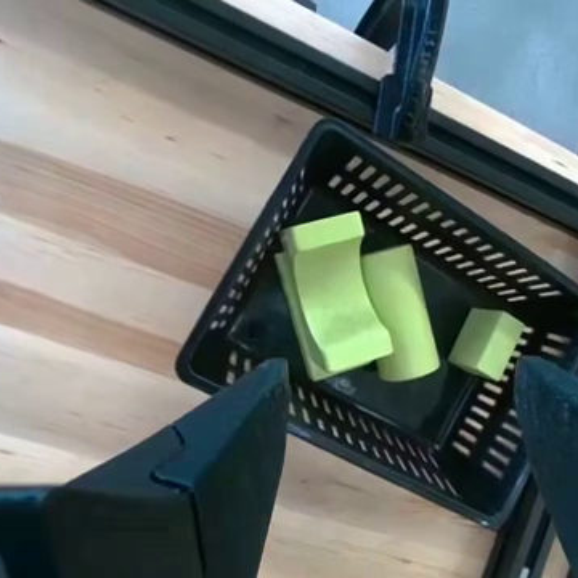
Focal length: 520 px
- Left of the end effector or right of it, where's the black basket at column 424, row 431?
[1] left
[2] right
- [2] right
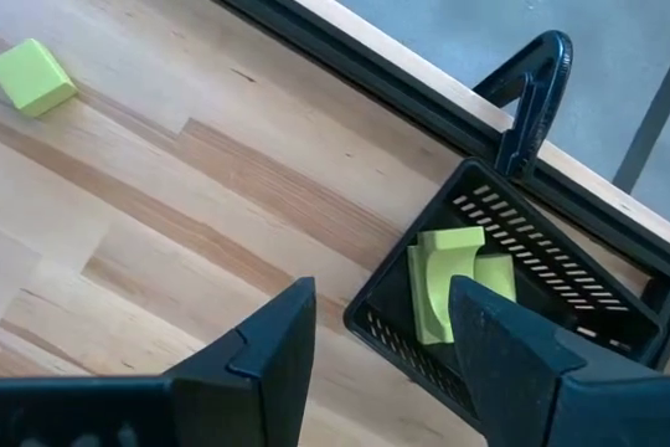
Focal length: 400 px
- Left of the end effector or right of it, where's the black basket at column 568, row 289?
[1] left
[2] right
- [2] right
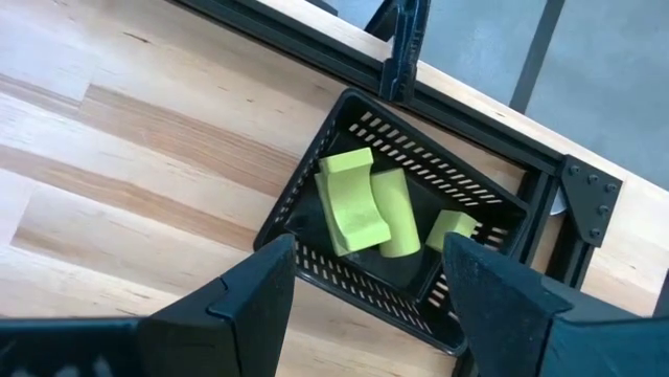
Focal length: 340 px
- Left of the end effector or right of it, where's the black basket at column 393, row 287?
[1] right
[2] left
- [1] right
